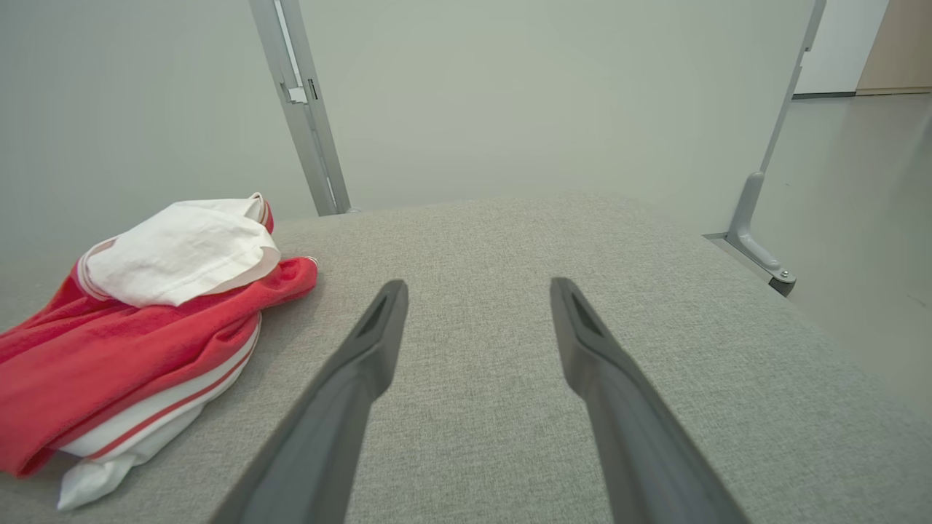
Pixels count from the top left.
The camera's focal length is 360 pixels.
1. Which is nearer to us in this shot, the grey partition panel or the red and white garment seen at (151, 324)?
That would be the red and white garment.
